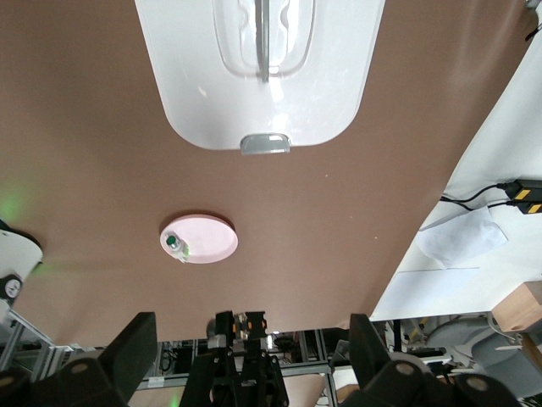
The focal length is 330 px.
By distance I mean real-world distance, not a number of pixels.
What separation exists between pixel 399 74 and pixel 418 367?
1.763 feet

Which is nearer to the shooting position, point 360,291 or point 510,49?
point 510,49

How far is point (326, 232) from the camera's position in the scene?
0.849m

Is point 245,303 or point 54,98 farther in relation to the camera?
point 245,303

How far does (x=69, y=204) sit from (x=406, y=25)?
70.3cm

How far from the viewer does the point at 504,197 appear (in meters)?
0.825

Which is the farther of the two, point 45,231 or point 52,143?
point 45,231

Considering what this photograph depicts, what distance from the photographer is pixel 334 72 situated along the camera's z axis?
1.205 feet

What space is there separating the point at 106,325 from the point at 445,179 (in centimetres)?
113.2

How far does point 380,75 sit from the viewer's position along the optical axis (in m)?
0.538

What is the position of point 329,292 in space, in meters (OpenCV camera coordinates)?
(0.189, 0.286, 1.107)

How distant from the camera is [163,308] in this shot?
3.486 ft

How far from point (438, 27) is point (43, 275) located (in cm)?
103.3

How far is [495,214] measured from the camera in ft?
2.884

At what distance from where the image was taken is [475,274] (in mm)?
1135

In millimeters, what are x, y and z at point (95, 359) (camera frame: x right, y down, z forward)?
(-61, 52, 111)

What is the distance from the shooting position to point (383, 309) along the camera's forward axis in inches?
50.28

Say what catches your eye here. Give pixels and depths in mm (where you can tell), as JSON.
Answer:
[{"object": "pink plate", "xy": [207, 240], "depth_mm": 806}, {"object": "switch", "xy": [251, 321]}, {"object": "small white-green-silver component", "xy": [176, 243], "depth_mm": 784}]
